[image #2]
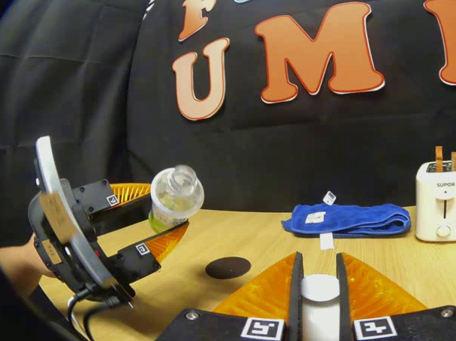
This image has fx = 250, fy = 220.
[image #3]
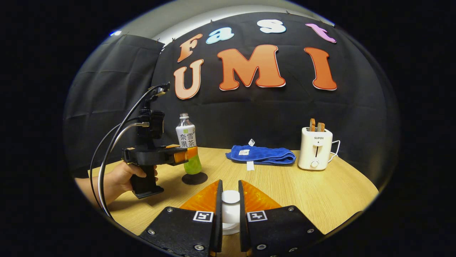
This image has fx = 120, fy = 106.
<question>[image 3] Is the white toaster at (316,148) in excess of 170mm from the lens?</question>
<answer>yes</answer>
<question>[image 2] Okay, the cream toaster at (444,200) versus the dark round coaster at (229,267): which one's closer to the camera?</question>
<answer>the cream toaster</answer>
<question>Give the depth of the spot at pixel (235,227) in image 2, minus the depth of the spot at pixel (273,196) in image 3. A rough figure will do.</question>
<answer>473mm</answer>
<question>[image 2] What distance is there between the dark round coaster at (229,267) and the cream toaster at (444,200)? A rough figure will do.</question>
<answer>about 452mm</answer>
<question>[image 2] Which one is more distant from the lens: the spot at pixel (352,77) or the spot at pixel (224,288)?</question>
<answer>the spot at pixel (352,77)</answer>
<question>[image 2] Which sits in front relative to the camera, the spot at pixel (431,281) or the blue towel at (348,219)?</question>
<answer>the spot at pixel (431,281)</answer>
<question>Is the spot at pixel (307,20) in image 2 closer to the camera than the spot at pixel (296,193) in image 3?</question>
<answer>no</answer>
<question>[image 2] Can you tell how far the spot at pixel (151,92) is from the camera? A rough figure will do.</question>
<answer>about 1067mm</answer>
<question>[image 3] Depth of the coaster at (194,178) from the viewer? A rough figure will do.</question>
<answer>about 360mm</answer>
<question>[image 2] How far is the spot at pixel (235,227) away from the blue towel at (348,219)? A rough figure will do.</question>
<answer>about 335mm</answer>
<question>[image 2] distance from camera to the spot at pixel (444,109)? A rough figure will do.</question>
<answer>about 386mm</answer>
